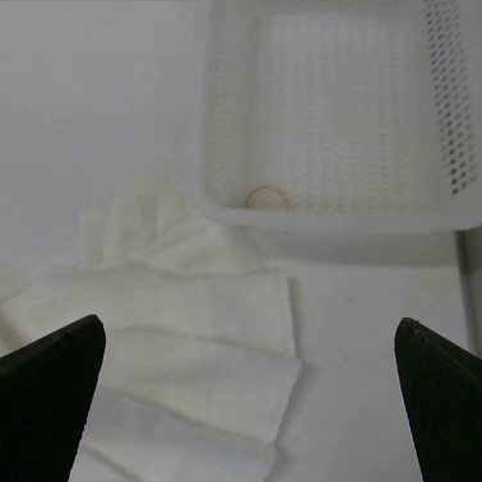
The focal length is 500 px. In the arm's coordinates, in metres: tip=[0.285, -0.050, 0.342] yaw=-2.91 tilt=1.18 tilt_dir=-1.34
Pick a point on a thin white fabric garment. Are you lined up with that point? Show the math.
Thin white fabric garment: pixel (232, 388)
Where the gripper would land, going straight down: (261, 392)
Error right in the image ≈ -0.026 m
Error up in the image ≈ 0.003 m
Image right, in the arm's axes = (cos(yaw), sin(yaw)) = (cos(-2.91), sin(-2.91)) = (-0.973, -0.230)
Image up, in the arm's axes = (-sin(yaw), cos(yaw)) = (0.230, -0.973)
Move = error right × image right + error up × image up = -0.026 × (-0.973, -0.230) + 0.003 × (0.230, -0.973) = (0.026, 0.003) m
New position = tip + move = (0.285, -0.050) + (0.026, 0.003) = (0.311, -0.047) m
Distance to move = √(0.026² + 0.003²) = 0.026 m
Lined up (within 0.02 m)? 0.026 ≥ 0.02, so no
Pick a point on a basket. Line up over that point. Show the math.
Basket: pixel (342, 120)
Where the gripper would land, going straight down: (261, 392)
Error right in the image ≈ 0.085 m
Error up in the image ≈ 0.290 m
Image right, in the arm's axes = (cos(yaw), sin(yaw)) = (cos(-2.91), sin(-2.91)) = (-0.973, -0.230)
Image up, in the arm's axes = (-sin(yaw), cos(yaw)) = (0.230, -0.973)
Move = error right × image right + error up × image up = 0.085 × (-0.973, -0.230) + 0.290 × (0.230, -0.973) = (-0.016, -0.302) m
New position = tip + move = (0.285, -0.050) + (-0.016, -0.302) = (0.269, -0.352) m
Distance to move = √((-0.016)² + (-0.302)²) = 0.302 m
Lined up before the move (within 0.02 m)? 0.302 ≥ 0.02, so no
